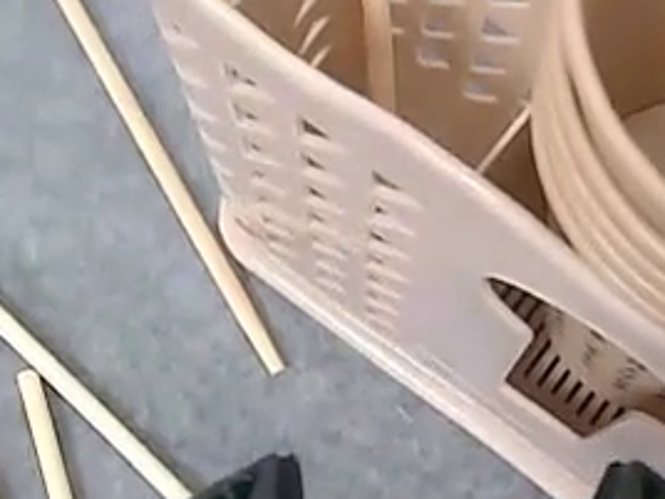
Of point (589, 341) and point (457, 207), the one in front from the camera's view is point (457, 207).
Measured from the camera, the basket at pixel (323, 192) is 21.3 cm away.
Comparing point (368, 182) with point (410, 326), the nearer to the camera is point (368, 182).
